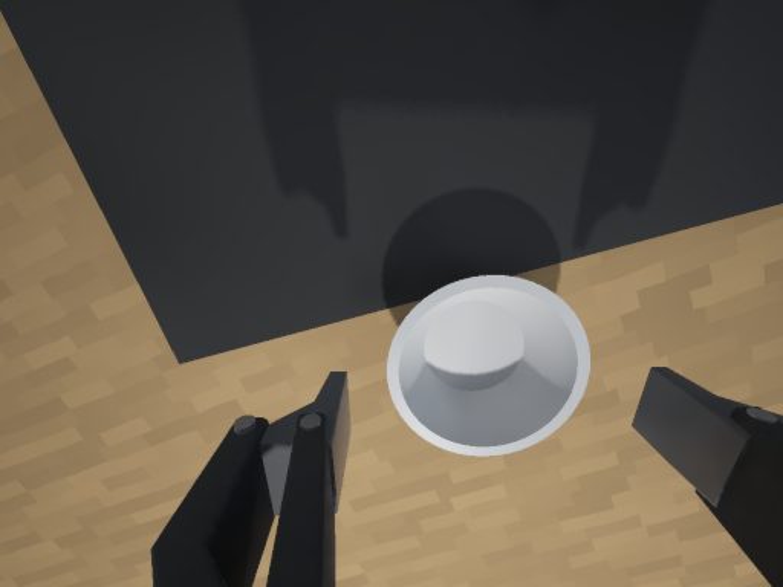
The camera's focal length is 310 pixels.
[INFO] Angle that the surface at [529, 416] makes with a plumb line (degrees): 22
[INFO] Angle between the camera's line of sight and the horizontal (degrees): 75
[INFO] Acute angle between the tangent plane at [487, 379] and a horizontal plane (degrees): 2
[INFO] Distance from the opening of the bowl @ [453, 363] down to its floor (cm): 2.5
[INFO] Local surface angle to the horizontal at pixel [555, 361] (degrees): 65
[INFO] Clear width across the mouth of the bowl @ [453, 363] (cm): 7.1
